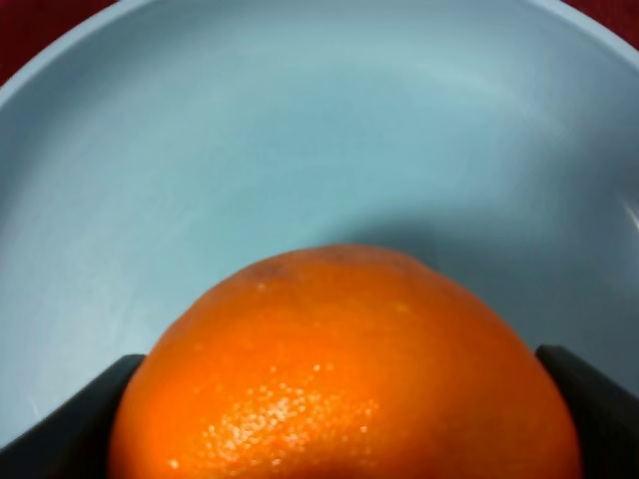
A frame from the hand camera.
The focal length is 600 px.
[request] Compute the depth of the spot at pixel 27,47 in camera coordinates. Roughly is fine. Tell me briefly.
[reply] Looks like 174 mm.
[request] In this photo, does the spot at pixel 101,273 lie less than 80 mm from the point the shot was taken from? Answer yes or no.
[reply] no
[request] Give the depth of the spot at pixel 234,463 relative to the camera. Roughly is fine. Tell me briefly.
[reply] About 74 mm from the camera.
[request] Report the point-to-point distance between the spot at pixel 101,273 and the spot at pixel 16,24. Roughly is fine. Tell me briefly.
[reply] 77 mm or so.
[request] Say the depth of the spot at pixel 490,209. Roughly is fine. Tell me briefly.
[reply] Roughly 169 mm.
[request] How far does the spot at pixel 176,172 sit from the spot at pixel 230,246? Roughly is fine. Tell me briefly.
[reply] Straight line: 25 mm.
